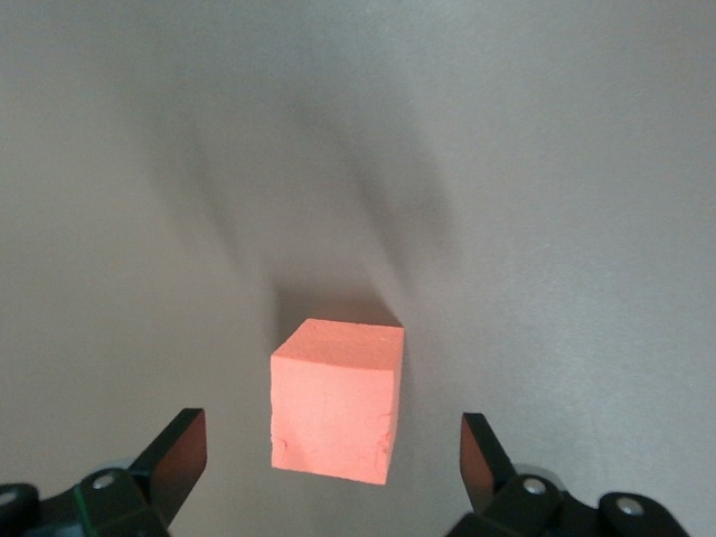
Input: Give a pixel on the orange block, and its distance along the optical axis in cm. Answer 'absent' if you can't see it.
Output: [337, 412], 20.2 cm
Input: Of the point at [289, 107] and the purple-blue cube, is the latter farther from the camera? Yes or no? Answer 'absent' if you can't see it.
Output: absent
